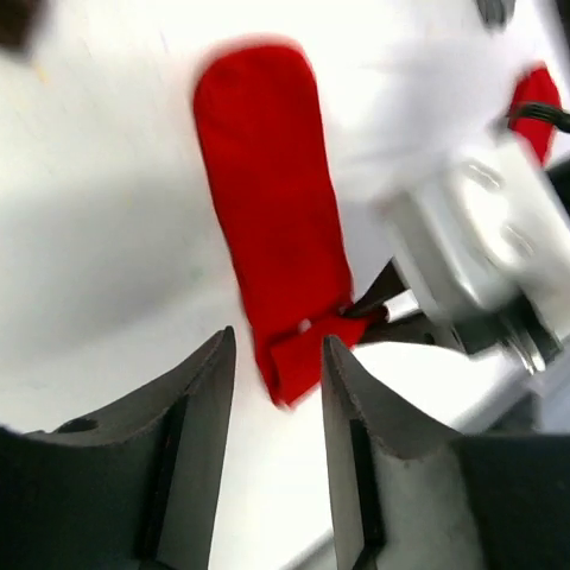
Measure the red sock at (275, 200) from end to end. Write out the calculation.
Actual span: about 18.7 cm
Edges: (243, 48), (315, 384)
Span in the image = sqrt((315 - 243)^2 + (384 - 48)^2) = 344 px
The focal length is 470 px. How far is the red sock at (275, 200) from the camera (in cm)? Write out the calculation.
Distance = focal length * actual span / span in the image = 470 * 18.7 / 344 = 25.5 cm
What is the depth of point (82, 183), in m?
0.199
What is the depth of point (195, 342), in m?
0.245
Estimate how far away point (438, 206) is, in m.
0.124
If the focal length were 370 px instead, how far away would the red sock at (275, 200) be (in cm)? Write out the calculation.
Distance = focal length * actual span / span in the image = 370 * 18.7 / 344 = 20.1 cm
